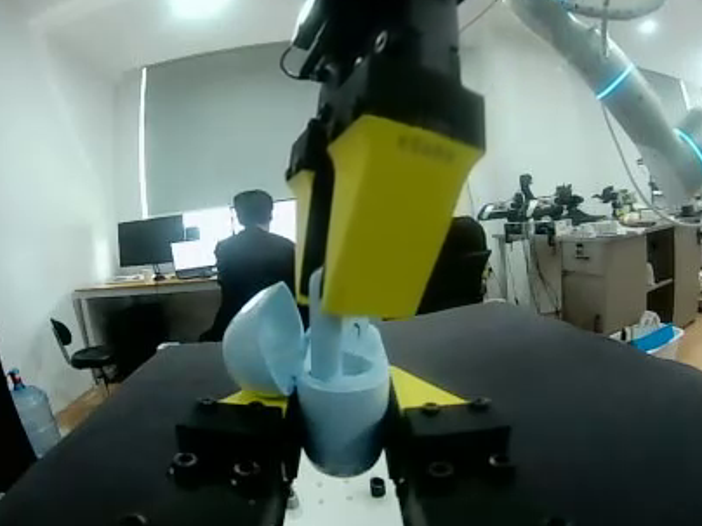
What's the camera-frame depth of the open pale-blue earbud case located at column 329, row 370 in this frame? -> About 88 millimetres
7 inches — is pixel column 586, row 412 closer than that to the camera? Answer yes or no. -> No
